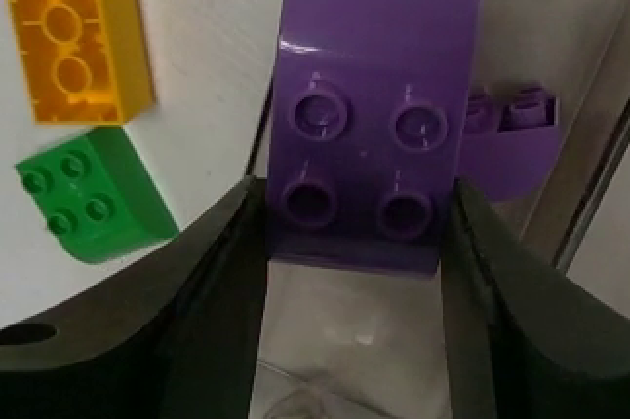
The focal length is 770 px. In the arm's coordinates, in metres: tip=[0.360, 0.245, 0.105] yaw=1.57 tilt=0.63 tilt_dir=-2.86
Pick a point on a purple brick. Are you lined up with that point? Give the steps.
Purple brick: pixel (373, 100)
Where the gripper would land if it went straight down: (358, 193)
Error right in the picture ≈ 0.005 m
Error up in the picture ≈ 0.021 m
Picture right, in the arm's axes = (cos(yaw), sin(yaw)) = (cos(1.57), sin(1.57)) = (0.001, 1.000)
Picture up, in the arm's axes = (-sin(yaw), cos(yaw)) = (-1.000, 0.001)
Move = error right × picture right + error up × picture up = 0.005 × (0.001, 1.000) + 0.021 × (-1.000, 0.001) = (-0.021, 0.005) m
Target = tip + move = (0.360, 0.245) + (-0.021, 0.005) = (0.339, 0.250) m
Distance to move = √((-0.021)² + 0.005²) = 0.022 m
Lined up (within 0.02 m)? 0.022 ≥ 0.02, so no
